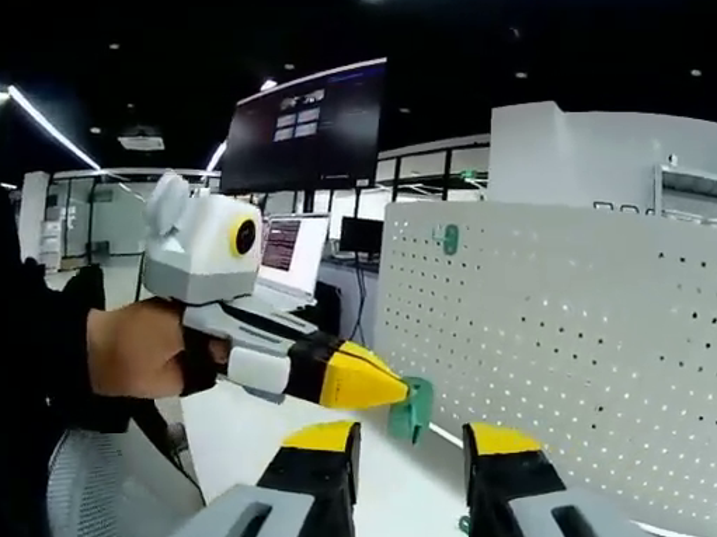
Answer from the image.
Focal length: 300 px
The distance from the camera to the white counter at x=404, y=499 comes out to eleven inches.
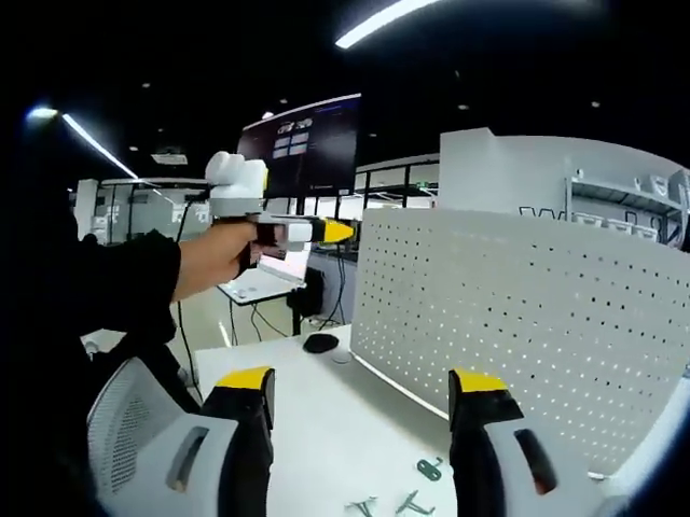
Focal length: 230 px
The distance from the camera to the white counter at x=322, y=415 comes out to thirteen inches.
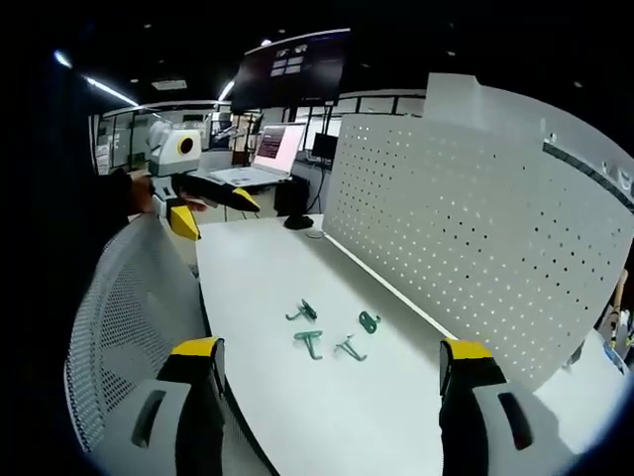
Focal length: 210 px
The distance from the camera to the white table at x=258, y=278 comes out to sixteen inches.
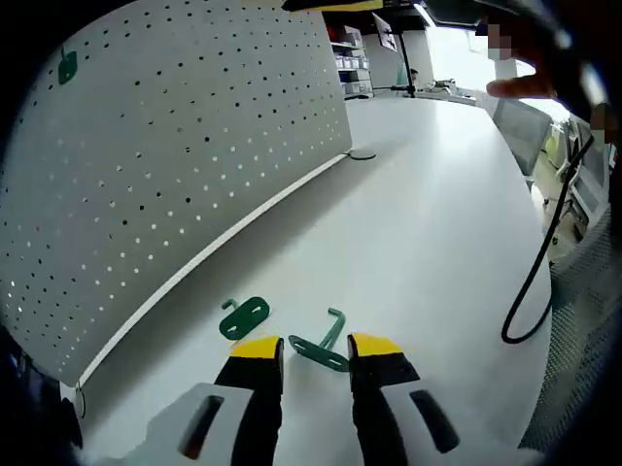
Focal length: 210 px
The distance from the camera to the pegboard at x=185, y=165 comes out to seven inches.
